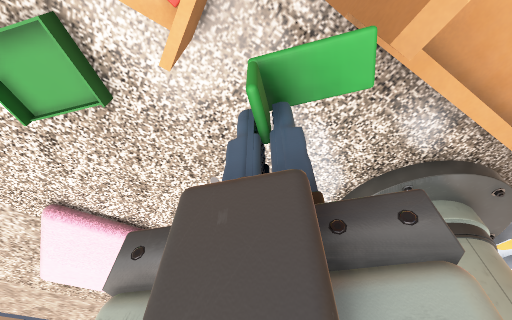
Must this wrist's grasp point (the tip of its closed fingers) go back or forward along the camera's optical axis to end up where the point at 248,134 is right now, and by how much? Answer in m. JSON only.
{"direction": "back", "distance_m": 0.028}

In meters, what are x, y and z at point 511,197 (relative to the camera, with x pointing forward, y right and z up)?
(0.587, 0.613, -0.090)

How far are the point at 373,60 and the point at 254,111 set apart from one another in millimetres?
75

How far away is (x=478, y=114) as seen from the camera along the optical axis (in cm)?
30.5

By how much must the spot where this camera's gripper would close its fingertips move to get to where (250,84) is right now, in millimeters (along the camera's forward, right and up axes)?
(-45, -10, 12)

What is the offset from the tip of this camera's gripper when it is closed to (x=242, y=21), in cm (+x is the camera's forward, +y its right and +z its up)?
(22.6, -2.9, 19.4)

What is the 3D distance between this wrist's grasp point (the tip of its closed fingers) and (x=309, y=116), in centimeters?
35.9

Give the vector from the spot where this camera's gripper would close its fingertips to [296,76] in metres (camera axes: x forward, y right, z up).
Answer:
(-0.016, 0.016, 0.025)

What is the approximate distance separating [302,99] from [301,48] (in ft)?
0.099

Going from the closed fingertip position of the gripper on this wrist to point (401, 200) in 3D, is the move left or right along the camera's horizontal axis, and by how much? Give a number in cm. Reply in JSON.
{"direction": "right", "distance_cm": 3.3}

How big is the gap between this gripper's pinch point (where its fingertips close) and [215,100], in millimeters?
341

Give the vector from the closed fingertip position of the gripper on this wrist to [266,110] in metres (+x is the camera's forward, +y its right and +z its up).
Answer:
(-0.025, -0.002, 0.004)

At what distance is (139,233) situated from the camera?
0.270ft

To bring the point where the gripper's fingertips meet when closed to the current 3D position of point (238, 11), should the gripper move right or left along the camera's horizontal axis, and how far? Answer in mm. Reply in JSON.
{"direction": "left", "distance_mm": 34}

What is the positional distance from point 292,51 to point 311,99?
0.104ft

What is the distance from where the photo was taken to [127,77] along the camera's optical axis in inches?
17.47

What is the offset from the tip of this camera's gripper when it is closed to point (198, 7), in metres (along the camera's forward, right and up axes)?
(0.142, -0.078, 0.163)

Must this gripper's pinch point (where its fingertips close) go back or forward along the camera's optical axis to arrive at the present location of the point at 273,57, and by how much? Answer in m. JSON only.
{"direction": "back", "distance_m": 0.022}

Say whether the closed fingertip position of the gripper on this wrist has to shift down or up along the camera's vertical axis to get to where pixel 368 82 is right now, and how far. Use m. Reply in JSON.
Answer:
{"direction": "up", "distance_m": 0.023}

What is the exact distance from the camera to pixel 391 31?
0.535 feet
